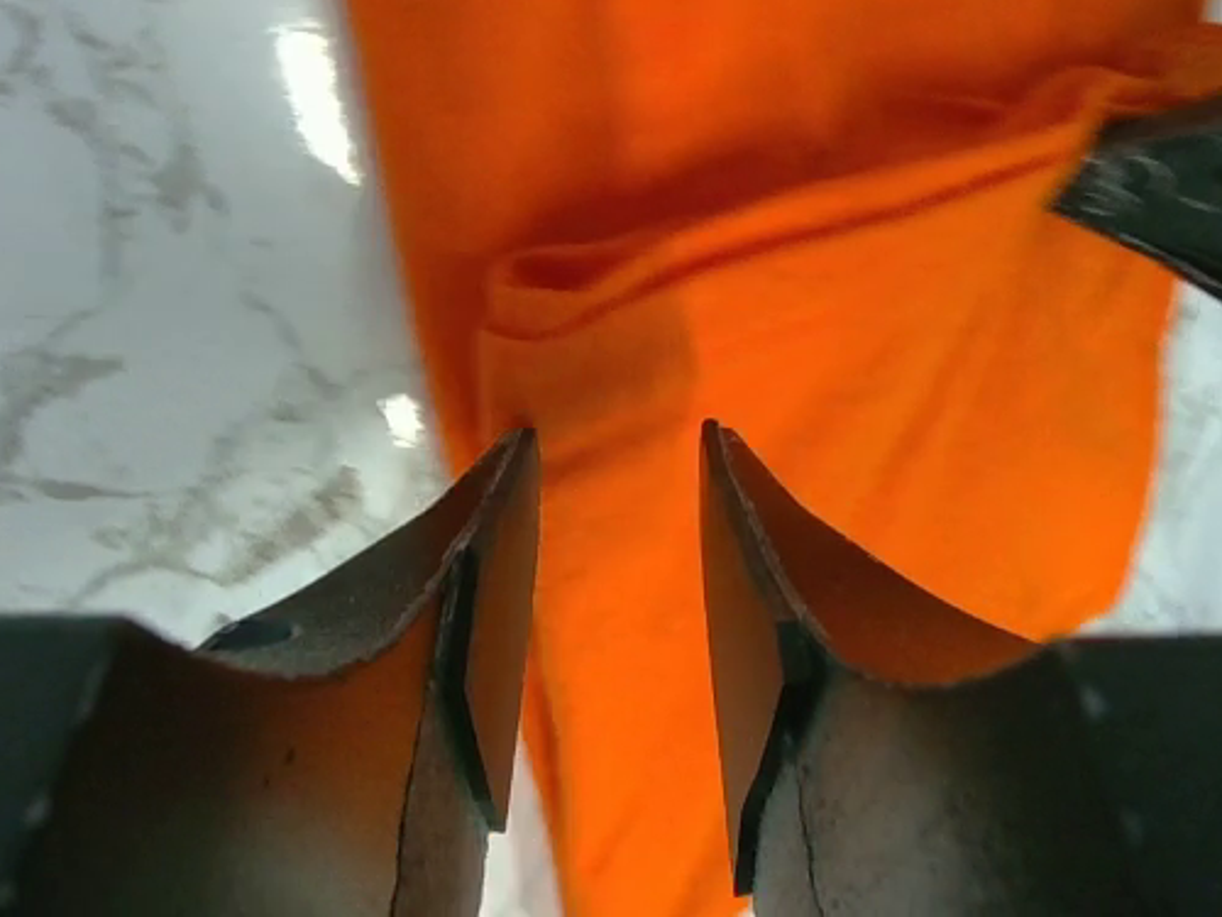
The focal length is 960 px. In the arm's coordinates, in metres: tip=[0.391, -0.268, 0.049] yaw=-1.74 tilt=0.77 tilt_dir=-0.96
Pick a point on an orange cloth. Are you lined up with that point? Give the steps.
Orange cloth: pixel (727, 25)
Where the gripper would land if it went straight down: (556, 414)
Error right in the image ≈ 0.037 m
Error up in the image ≈ 0.062 m
Image right, in the arm's axes = (cos(yaw), sin(yaw)) = (cos(-1.74), sin(-1.74)) = (-0.168, -0.986)
Image up, in the arm's axes = (-sin(yaw), cos(yaw)) = (0.986, -0.168)
Move = error right × image right + error up × image up = 0.037 × (-0.168, -0.986) + 0.062 × (0.986, -0.168) = (0.055, -0.047) m
Target = tip + move = (0.391, -0.268) + (0.055, -0.047) = (0.446, -0.315) m
Length of the move = √(0.055² + (-0.047)²) = 0.072 m
Lined up (within 0.02 m)? 0.072 ≥ 0.02, so no
